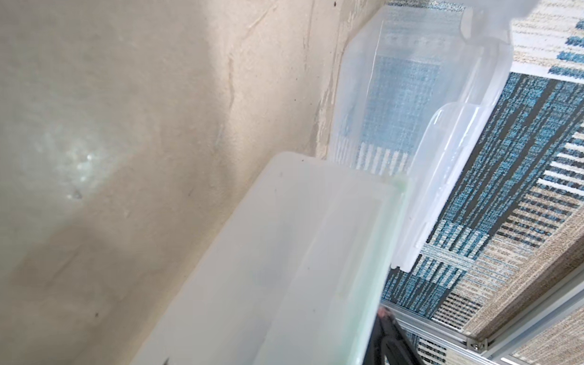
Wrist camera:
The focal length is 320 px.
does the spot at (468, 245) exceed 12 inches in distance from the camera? Yes.
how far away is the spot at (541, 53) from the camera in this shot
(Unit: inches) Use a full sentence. In camera coordinates, the spot at (541, 53) has a depth of 15.3 inches.
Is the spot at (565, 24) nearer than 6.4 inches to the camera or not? No.
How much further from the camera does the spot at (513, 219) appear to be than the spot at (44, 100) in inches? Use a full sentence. How much farther the spot at (513, 219) is than the spot at (44, 100) from the camera: 18.2 inches.
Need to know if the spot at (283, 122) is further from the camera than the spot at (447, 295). No.
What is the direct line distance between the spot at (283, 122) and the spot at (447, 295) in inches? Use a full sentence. The 3D distance between the spot at (283, 122) and the spot at (447, 295) comes to 26.1 inches.
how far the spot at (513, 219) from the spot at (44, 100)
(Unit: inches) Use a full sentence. A straight line from the spot at (513, 219) to the spot at (44, 100) would be 24.1 inches long.
